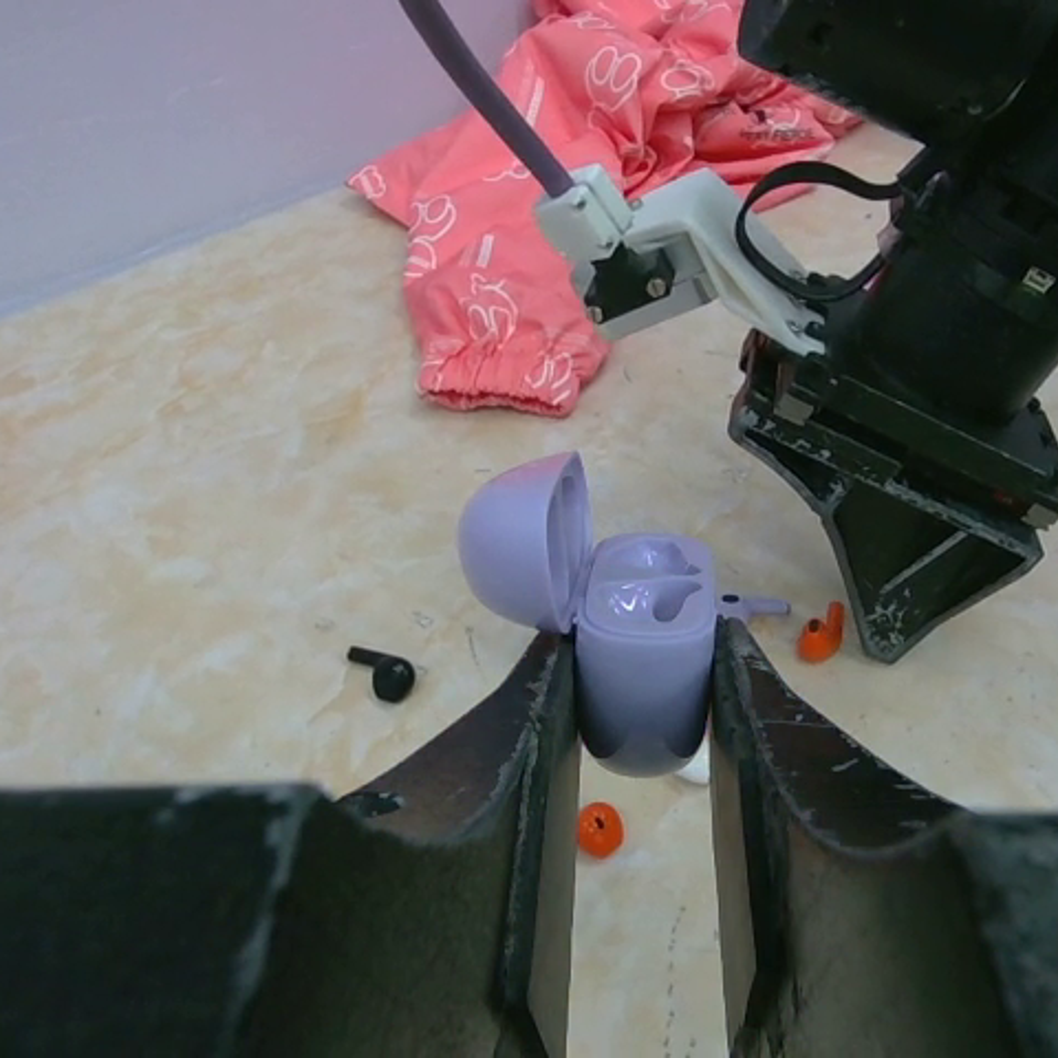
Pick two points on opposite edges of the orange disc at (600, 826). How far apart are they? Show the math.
True span ≈ 1.6 cm
Opposite edges: (600, 803), (600, 858)
Span in pixels = 858 − 803 = 55 px
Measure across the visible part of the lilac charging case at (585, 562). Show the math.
True span ≈ 4.7 cm
Opposite edges: (516, 467), (704, 725)
Span in pixels = √((704 − 516)² + (725 − 467)²) = 319 px
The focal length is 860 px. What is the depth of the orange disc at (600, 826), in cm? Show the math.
Depth = focal length × true span ÷ span in pixels = 860 × 1.6 ÷ 55 = 25.0 cm
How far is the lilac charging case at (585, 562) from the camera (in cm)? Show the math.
Depth = focal length × true span ÷ span in pixels = 860 × 4.7 ÷ 319 = 12.7 cm
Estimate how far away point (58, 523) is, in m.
0.383
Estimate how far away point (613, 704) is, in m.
0.120
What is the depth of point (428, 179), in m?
0.552
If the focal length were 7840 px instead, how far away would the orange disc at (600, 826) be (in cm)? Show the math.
Depth = focal length × true span ÷ span in pixels = 7840 × 1.6 ÷ 55 = 228.1 cm
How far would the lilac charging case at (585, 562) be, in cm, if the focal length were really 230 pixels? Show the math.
Depth = focal length × true span ÷ span in pixels = 230 × 4.7 ÷ 319 = 3.4 cm
